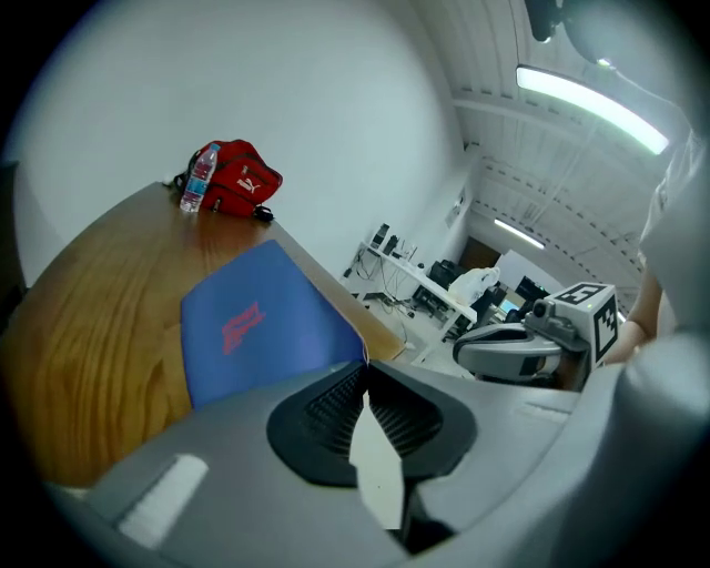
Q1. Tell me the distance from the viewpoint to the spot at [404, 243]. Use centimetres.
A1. The depth is 216.5 cm.

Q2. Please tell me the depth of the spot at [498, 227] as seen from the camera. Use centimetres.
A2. The depth is 371.3 cm.

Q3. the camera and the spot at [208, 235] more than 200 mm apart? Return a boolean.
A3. true

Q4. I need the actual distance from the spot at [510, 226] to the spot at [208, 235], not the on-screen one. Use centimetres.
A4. ~444.5 cm

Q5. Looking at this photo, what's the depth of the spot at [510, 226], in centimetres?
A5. I'd say 272.2 cm.

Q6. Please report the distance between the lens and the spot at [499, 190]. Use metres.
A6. The depth is 2.486 m.

